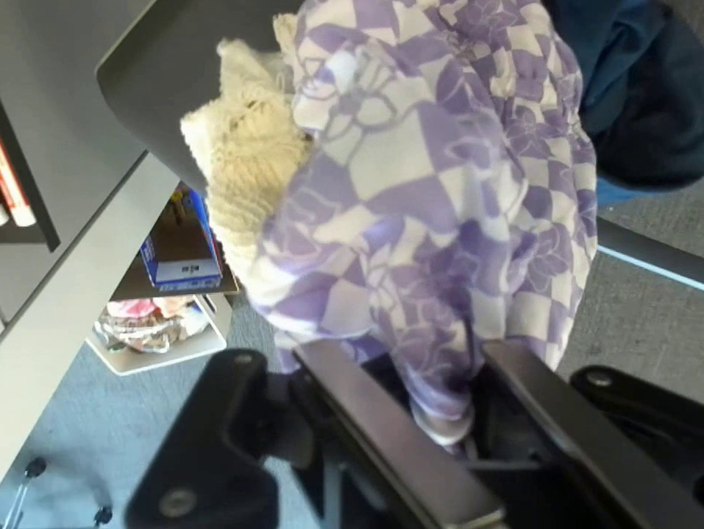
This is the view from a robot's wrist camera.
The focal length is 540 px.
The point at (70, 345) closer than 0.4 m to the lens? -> no
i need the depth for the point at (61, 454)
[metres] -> Around 2.19 m.
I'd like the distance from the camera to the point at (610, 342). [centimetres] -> 172 cm or so.
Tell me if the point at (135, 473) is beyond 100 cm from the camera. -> yes
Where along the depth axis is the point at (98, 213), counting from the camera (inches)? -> It's about 28 in away.
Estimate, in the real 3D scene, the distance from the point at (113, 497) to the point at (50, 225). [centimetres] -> Just about 235 cm.
